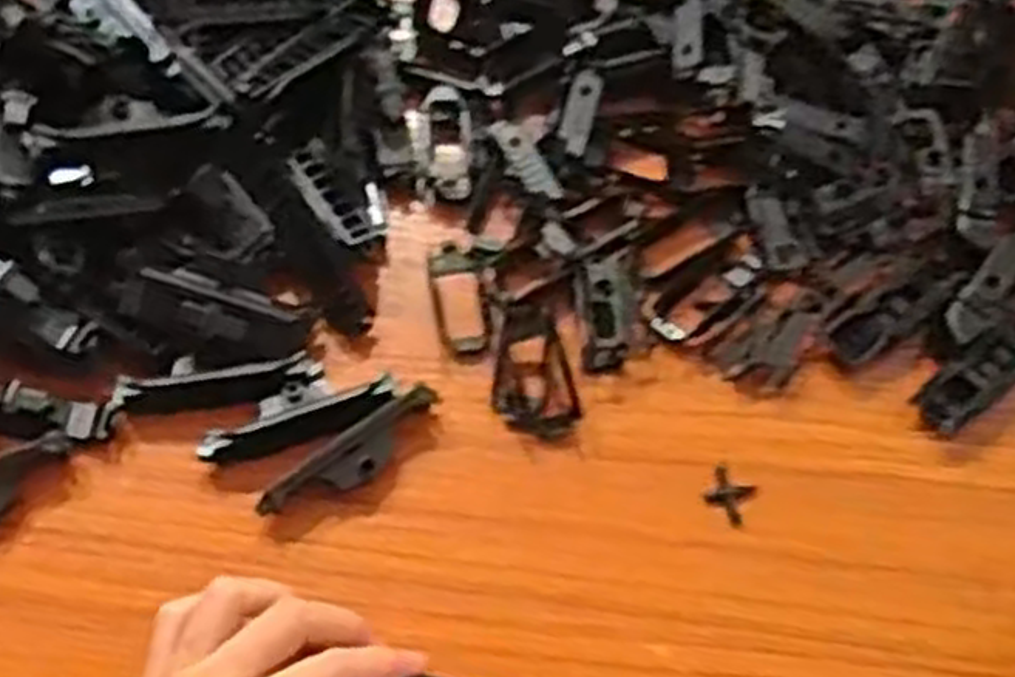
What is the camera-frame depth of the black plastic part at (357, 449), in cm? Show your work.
Edge pixels: (261, 515), (434, 391)
True size across the line of sight ≈ 8.1 cm
Apparent size = √((434 − 261)² + (515 − 391)²) = 213 px
Focal length ≈ 1150 px
Distance = focal length × true size ÷ apparent size = 1150 × 8.1 ÷ 213 = 43.7 cm
